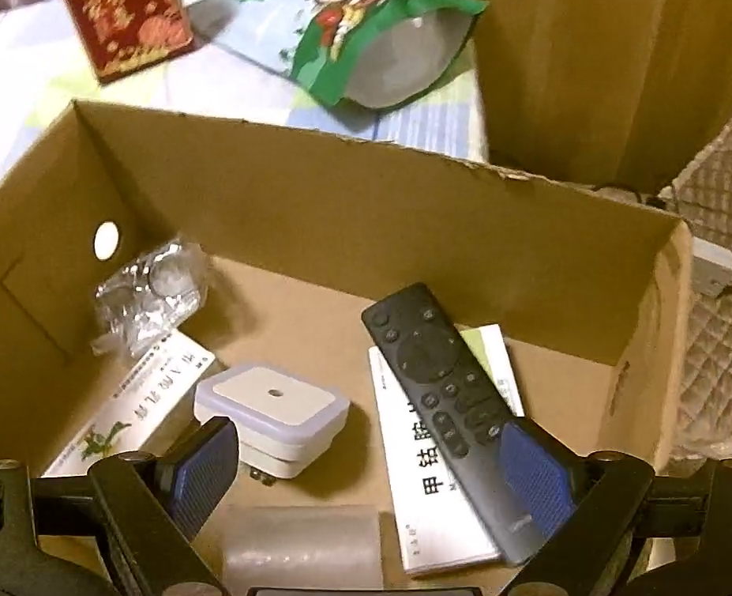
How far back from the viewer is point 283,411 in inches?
10.40

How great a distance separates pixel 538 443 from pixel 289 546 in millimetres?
178

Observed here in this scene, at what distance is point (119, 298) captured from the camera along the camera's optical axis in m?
0.328

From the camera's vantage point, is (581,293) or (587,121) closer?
(581,293)

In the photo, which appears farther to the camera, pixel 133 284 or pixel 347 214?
pixel 133 284

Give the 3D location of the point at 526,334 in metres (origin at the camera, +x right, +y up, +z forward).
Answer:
(0.087, -0.020, 0.314)

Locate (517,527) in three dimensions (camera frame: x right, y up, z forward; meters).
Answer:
(0.063, -0.096, 0.229)

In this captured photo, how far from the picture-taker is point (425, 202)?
26.0 cm

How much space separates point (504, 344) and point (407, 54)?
24.6cm

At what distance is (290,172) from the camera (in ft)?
0.920

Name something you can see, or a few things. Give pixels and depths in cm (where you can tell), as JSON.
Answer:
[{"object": "green-and-white snack pouch", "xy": [358, 39], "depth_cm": 39.6}, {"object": "white carton", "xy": [429, 473], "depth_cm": 26.3}, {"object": "bubble-wrap roll", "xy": [302, 543], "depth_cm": 25.1}, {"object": "white lidded container", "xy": [279, 409], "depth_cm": 26.5}, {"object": "white-and-green medicine box", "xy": [138, 401], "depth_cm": 29.6}, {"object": "clear plastic packet", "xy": [145, 300]}]

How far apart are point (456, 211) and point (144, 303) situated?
0.186 metres

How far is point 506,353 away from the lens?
0.961ft

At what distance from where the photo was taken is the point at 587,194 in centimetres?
21.7

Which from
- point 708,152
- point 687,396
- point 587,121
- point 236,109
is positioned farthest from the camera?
point 587,121

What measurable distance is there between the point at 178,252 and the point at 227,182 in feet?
0.190

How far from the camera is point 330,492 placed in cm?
28.7

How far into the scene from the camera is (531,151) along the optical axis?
0.869 m
